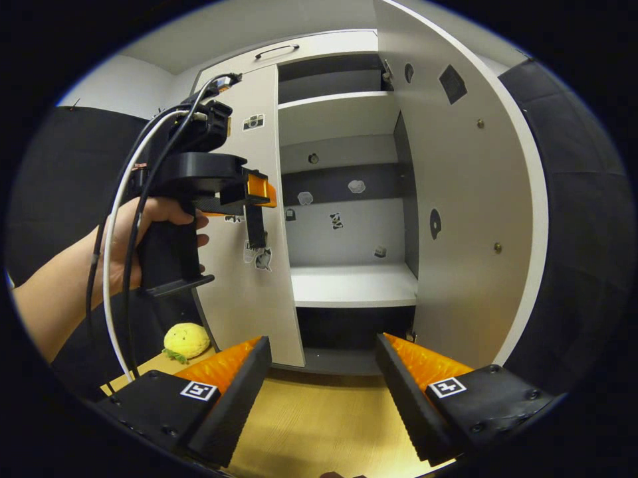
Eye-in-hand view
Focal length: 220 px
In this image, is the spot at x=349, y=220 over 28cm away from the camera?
Yep
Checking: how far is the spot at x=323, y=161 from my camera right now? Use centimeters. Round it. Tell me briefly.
Looks like 62cm.
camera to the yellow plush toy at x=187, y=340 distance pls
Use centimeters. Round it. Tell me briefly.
That's 62cm.
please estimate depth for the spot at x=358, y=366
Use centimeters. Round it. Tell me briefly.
That's 41cm.
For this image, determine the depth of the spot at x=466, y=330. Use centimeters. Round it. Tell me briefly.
About 14cm.
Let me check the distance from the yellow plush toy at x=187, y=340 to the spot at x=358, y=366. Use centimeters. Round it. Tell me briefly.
Roughly 65cm in a straight line.
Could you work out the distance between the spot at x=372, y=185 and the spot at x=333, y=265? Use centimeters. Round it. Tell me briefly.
Close to 30cm.
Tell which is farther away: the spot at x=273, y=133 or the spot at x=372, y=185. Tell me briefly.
The more distant is the spot at x=372, y=185.
